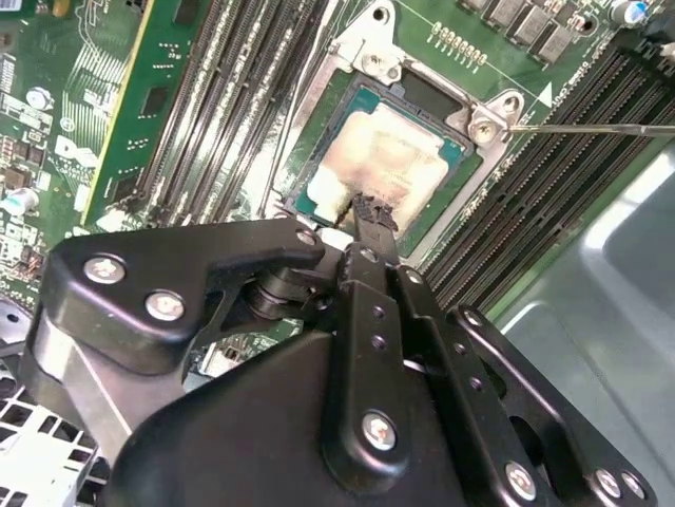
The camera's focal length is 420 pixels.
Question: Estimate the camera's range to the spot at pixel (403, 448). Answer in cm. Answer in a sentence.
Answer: I'd estimate 6.1 cm.

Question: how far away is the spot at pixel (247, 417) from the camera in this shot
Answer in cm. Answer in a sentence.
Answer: The camera is 6.1 cm from the spot at pixel (247, 417).

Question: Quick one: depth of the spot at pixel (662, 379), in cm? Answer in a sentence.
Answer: The depth is 12.8 cm.

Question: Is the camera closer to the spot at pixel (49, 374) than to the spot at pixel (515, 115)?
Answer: yes

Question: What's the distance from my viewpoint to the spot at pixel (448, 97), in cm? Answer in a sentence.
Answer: It's roughly 14.8 cm from the lens.

